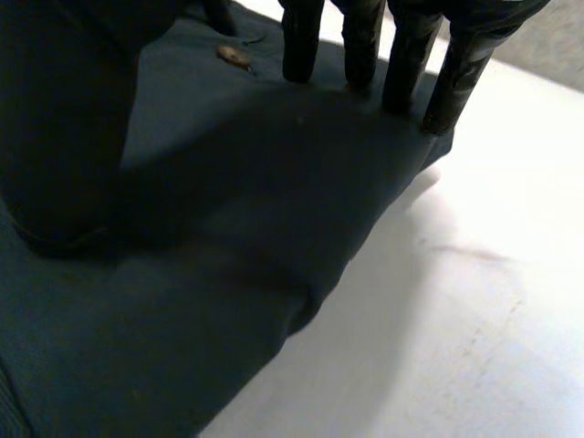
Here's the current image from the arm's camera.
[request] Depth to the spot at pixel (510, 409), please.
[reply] ~12.5 centimeters
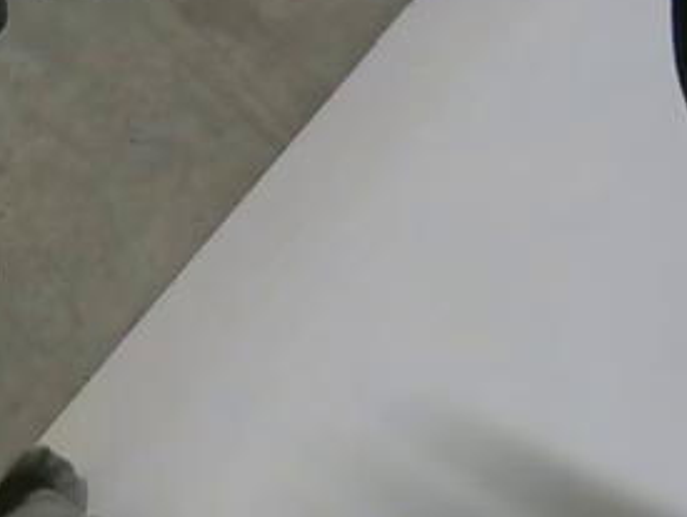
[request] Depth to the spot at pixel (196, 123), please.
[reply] ~70.4 centimeters
